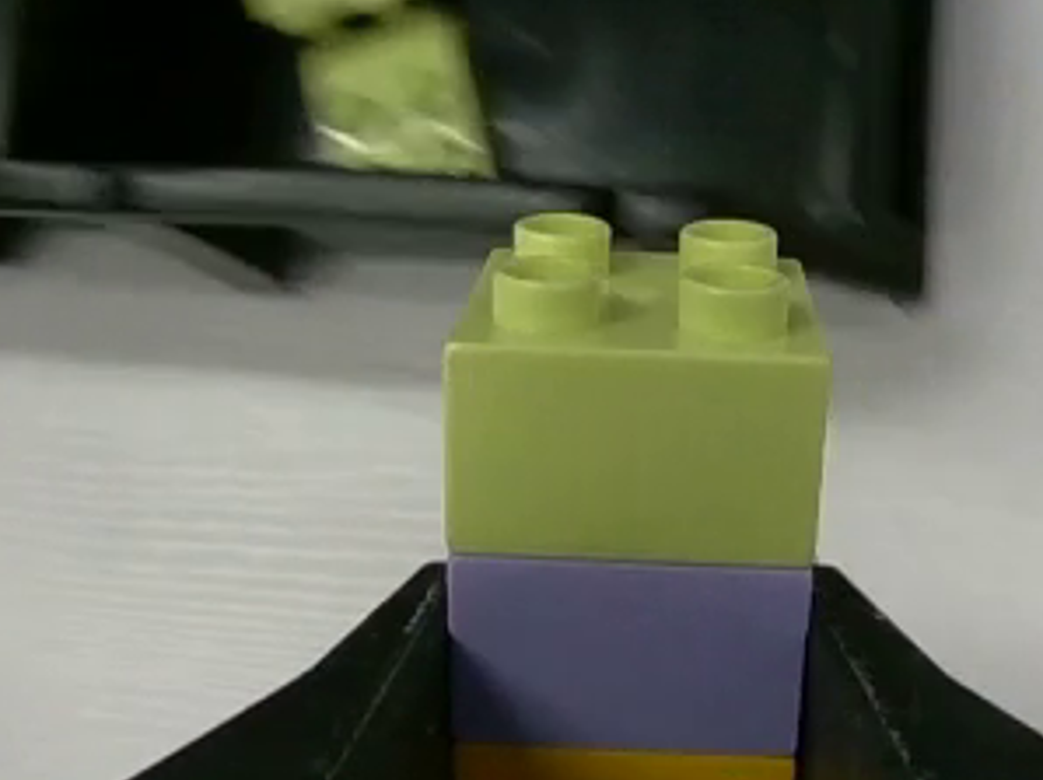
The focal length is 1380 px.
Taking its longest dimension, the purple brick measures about 3 cm.
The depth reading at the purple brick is 12 cm.
